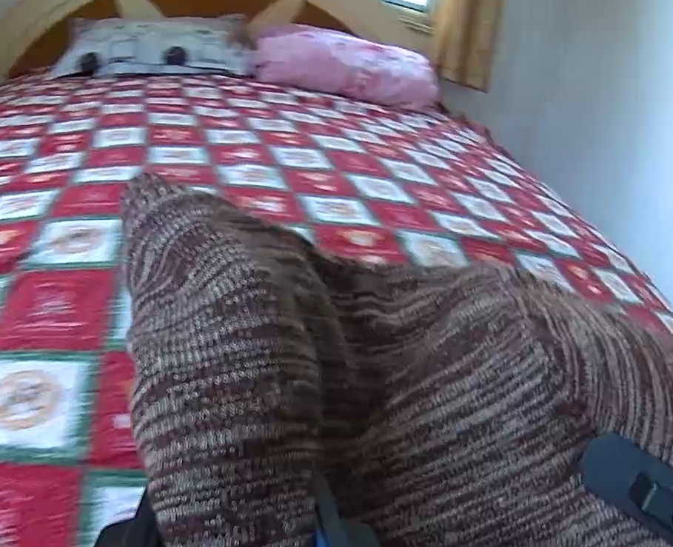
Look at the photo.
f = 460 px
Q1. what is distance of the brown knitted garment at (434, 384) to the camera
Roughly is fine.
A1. 15 cm.

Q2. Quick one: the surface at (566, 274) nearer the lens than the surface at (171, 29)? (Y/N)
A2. Y.

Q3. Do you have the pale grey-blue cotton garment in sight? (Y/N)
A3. N.

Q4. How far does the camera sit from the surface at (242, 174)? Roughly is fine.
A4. 60 cm.

